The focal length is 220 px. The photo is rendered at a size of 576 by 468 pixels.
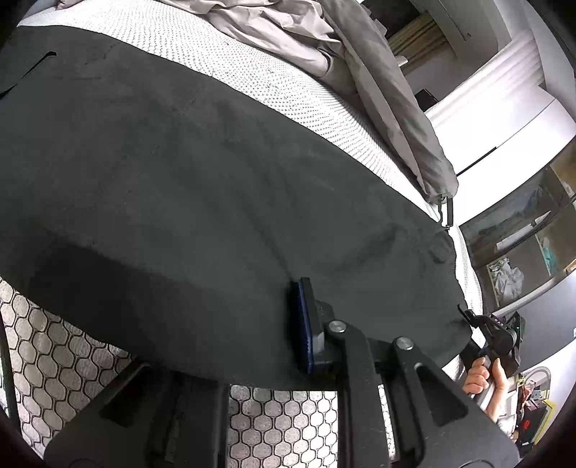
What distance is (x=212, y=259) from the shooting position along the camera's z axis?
111 mm

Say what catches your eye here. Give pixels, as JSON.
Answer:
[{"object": "grey crumpled blanket", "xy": [324, 47]}, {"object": "mattress", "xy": [259, 75]}]

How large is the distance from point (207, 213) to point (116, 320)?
78mm

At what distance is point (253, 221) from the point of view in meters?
0.142

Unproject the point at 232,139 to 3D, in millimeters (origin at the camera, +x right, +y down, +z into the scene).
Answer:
(-40, -73, 166)

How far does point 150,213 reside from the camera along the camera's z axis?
0.100 meters

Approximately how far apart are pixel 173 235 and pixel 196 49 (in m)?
0.318

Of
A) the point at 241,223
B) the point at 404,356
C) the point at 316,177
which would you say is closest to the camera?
the point at 404,356

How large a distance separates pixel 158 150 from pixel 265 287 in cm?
10.8

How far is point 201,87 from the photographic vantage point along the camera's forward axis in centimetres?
16.8

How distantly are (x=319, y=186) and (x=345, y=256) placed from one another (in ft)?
0.236

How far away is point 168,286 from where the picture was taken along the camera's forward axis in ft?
0.289

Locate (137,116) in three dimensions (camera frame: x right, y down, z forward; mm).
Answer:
(-101, -79, 115)

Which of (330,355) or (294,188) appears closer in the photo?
(330,355)

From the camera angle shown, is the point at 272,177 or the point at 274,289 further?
the point at 272,177

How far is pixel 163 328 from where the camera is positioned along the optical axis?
0.242 feet

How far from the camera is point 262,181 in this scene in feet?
0.541

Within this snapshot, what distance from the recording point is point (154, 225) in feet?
0.323
